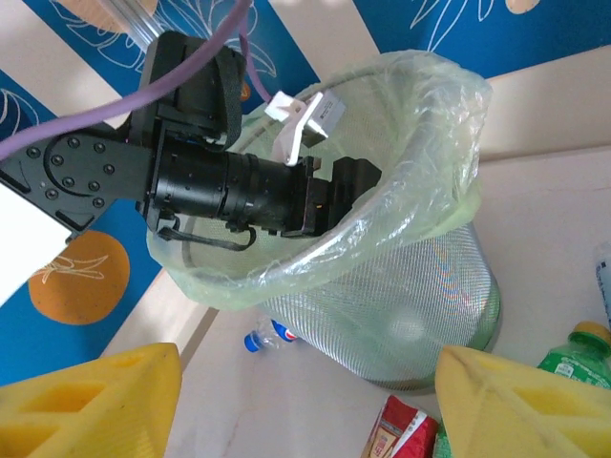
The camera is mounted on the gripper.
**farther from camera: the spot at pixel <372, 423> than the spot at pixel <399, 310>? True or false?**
True.

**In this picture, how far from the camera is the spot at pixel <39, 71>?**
595mm.

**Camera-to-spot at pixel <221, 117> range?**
253mm.

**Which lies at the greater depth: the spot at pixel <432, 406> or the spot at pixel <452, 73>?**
The spot at pixel <432, 406>.

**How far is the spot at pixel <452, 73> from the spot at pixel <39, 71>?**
639mm.

